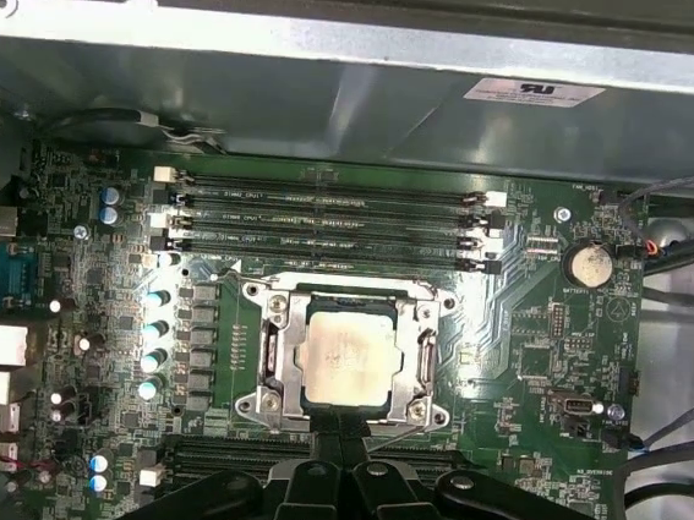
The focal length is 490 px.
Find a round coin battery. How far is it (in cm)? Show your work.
Location: (589, 264)
Endpoints: (563, 265), (613, 265)
Apparent span = 613 − 563 = 50 px
Real span ≈ 2.4 cm
Distance = focal length × real span ÷ apparent span = 490 × 2.4 ÷ 50 = 23.5 cm
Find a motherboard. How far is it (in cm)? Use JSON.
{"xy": [531, 319], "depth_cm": 23.6}
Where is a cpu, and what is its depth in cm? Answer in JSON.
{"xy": [342, 361], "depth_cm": 22.6}
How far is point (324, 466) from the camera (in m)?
0.114
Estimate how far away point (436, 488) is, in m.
0.109
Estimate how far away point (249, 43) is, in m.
0.081
